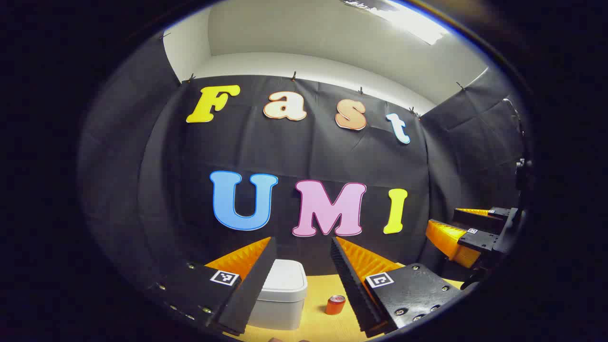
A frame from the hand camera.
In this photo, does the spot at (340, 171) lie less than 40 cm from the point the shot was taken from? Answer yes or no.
no
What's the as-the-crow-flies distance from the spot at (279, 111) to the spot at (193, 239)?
about 96.9 cm
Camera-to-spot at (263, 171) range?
about 71.8 cm
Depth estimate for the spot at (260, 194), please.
about 69.0 cm
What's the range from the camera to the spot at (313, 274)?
about 66.3 cm
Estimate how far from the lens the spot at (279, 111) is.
about 78.5 cm
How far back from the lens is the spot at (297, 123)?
about 78.6 cm
